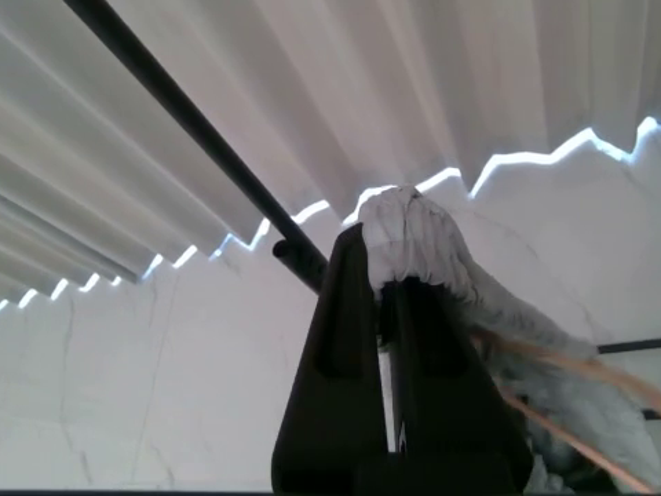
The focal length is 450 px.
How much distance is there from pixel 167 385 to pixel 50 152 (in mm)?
805

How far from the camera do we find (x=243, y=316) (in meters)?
1.49

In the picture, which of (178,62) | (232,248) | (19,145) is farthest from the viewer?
(232,248)

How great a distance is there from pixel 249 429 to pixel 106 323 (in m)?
0.85

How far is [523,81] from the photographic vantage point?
1.07 metres

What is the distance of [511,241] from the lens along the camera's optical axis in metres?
1.22

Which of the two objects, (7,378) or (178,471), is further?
(7,378)

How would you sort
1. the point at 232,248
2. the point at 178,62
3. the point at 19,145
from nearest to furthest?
1. the point at 178,62
2. the point at 19,145
3. the point at 232,248

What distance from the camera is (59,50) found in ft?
3.35

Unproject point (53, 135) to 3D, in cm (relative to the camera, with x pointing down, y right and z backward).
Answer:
(-30.4, -75.0, -120.1)

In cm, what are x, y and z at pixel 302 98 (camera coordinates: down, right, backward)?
(-38.5, -7.2, -114.6)

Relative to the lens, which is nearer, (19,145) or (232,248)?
(19,145)

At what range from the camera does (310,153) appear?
1.28 metres

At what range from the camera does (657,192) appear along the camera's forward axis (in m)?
1.11

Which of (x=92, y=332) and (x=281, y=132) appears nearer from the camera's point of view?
(x=281, y=132)

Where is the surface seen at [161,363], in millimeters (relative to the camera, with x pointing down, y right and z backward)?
(398, -584, -1542)

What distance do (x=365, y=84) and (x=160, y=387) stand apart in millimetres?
1161

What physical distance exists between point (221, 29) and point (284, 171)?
489 millimetres

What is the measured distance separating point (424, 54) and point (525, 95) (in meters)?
0.30

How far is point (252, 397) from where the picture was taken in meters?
1.32

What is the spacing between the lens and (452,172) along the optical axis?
1.34 metres

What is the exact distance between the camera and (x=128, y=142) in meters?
1.24

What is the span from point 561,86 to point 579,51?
0.09 metres
